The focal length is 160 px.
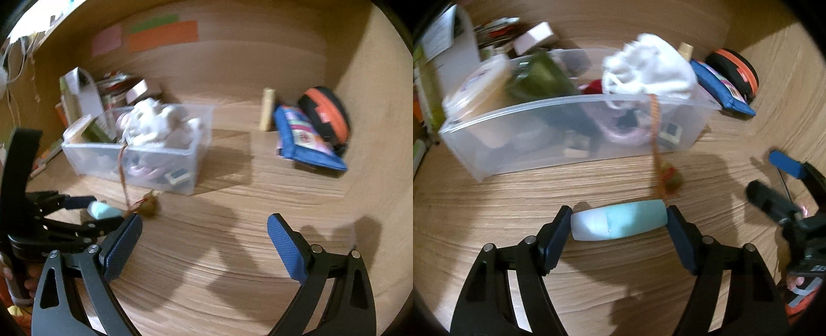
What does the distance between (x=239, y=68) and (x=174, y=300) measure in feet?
1.412

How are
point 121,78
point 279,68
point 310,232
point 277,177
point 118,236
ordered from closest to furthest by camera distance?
1. point 118,236
2. point 310,232
3. point 277,177
4. point 279,68
5. point 121,78

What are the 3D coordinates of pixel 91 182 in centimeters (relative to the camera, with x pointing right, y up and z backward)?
(-20.6, -1.8, -23.9)

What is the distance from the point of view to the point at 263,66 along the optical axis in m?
0.292

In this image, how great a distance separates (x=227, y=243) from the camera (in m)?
0.159

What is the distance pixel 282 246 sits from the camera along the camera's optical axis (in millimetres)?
83

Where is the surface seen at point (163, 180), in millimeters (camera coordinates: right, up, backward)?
(-54, -12, -206)

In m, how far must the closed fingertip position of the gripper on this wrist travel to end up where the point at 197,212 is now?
0.065

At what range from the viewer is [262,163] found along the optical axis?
26.0 centimetres

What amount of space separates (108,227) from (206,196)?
0.425ft

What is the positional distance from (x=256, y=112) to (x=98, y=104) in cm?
41.4

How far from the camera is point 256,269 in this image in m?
0.133

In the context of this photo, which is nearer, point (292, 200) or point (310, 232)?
point (310, 232)

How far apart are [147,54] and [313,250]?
1.646ft

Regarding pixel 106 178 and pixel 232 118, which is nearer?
pixel 106 178

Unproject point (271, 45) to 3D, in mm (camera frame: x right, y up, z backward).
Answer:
(152, 285, -250)

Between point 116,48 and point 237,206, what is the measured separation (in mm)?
543

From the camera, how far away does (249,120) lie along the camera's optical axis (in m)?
0.392

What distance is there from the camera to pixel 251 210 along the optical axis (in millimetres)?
189

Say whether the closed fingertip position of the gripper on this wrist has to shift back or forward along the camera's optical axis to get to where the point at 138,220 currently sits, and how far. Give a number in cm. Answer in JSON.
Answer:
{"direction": "back", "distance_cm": 3.0}

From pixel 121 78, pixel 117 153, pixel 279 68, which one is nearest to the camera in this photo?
pixel 117 153

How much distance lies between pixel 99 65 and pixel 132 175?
1.564 feet

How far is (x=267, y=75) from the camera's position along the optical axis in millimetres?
301

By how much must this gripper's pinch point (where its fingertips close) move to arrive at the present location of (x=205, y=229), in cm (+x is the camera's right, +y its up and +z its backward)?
(0.0, -2.9, -4.4)

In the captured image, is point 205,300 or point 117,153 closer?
point 205,300

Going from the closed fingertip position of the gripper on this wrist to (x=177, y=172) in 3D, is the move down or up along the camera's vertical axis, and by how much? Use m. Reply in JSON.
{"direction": "up", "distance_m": 0.036}

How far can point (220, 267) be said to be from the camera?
13.8 centimetres
